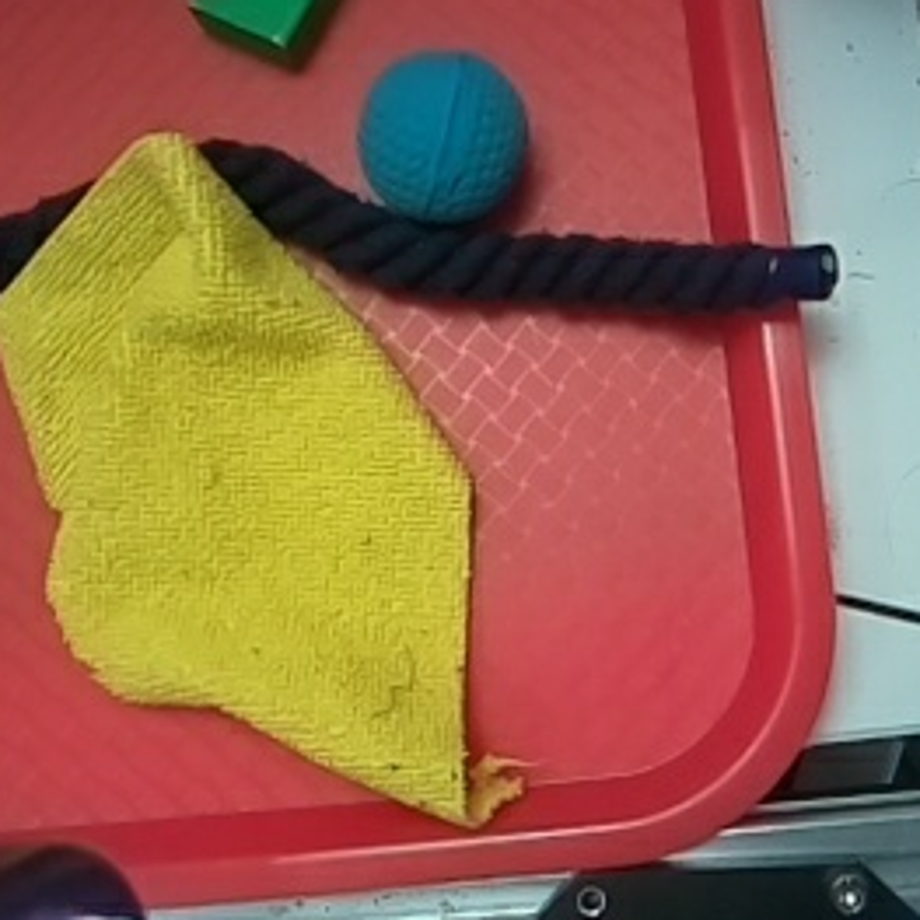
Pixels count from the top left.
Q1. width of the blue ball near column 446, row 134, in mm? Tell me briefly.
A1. Best guess: 39 mm.

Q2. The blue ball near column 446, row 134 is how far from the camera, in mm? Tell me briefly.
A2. About 265 mm.

